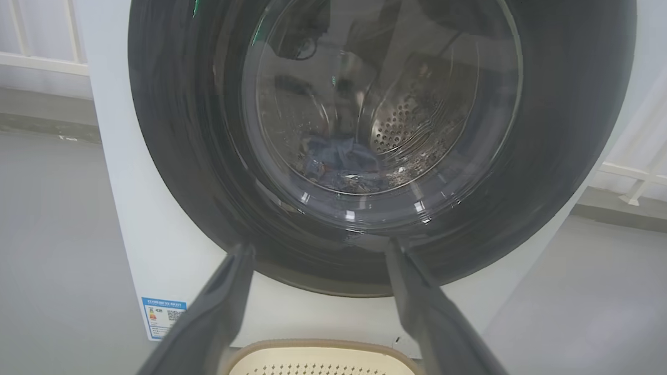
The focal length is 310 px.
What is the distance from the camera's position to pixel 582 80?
299 millimetres

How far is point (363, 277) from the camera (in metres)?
0.400

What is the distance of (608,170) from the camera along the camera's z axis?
4.576 feet

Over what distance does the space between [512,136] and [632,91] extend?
142 millimetres

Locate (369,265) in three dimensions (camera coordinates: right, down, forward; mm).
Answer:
(48, 105, 396)

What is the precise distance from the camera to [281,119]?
35.0 cm

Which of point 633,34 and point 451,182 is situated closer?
point 633,34

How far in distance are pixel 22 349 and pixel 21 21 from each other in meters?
1.077

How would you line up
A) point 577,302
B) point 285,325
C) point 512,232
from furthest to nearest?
point 577,302 → point 285,325 → point 512,232

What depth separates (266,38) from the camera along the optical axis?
0.309 meters

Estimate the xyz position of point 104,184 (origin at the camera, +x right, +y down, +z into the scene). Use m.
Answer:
(-0.676, -0.009, 0.881)

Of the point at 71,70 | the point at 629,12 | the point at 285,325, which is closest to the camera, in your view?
the point at 629,12

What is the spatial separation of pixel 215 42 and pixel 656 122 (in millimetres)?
1866

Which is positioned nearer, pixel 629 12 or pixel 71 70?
pixel 629 12

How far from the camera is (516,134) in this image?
344 millimetres

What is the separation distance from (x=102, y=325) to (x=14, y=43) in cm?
109.3

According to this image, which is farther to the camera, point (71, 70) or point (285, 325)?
point (71, 70)

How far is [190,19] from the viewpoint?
0.865ft

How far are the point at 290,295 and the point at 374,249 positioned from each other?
0.512 feet

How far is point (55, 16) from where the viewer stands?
3.163ft

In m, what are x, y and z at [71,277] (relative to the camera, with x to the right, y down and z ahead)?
(-0.550, 0.187, 0.601)

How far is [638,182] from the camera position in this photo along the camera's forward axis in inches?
55.02

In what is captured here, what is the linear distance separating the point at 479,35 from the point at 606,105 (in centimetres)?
14.2
